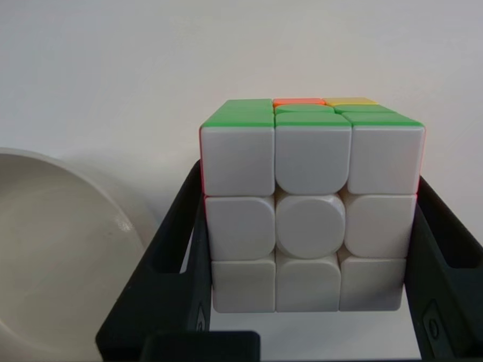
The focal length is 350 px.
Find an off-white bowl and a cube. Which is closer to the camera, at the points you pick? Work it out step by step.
Off-white bowl: pixel (37, 240), depth ≈ 17.4 cm
Cube: pixel (311, 133), depth ≈ 9.1 cm
Compare the depths: 9.1 < 17.4
Closer to the camera: cube
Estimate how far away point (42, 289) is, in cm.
17.3
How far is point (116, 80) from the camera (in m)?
0.19
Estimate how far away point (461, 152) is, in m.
0.20
